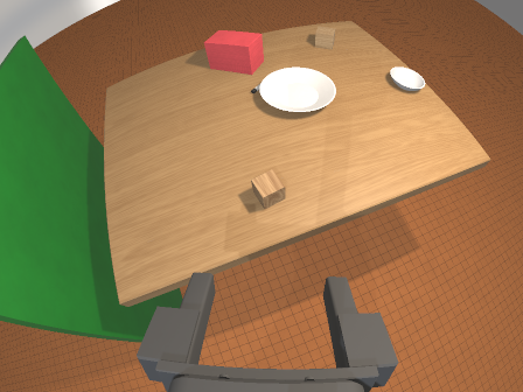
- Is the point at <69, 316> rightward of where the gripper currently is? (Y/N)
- N.
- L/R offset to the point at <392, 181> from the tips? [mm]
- For the point at <392, 181>: 190 mm right.
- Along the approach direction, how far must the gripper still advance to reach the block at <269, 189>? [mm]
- Around 224 mm to go.
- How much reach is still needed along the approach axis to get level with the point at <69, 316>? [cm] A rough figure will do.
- 11 cm along the approach axis.
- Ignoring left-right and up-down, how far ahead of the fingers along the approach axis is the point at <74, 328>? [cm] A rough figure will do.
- 10 cm.
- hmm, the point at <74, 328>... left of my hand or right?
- Left, judging by the image.
